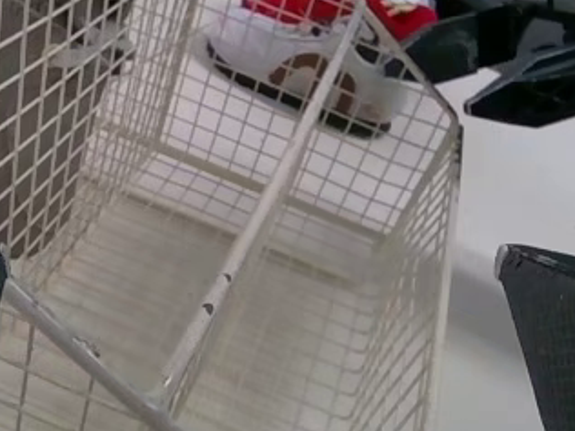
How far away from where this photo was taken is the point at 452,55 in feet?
1.12

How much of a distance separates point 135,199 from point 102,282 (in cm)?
6.9

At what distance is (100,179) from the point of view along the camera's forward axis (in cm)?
37.5

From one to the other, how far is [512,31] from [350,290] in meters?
0.15

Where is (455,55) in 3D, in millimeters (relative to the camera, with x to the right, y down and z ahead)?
(76, -73, 341)

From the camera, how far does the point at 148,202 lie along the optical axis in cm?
39.2

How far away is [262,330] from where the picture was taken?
0.35 meters

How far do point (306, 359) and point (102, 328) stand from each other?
99mm

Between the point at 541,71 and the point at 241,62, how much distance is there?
0.28 metres

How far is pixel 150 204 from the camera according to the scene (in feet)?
1.28

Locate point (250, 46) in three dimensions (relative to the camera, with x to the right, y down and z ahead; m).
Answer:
(-0.027, -0.121, 0.516)

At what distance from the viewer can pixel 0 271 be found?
3.76 inches

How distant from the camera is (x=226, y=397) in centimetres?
31.3

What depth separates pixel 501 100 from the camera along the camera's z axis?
28.6 centimetres

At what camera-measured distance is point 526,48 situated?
1.131 feet

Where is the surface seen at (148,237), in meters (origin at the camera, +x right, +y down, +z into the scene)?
(-0.073, 0.011, 0.372)
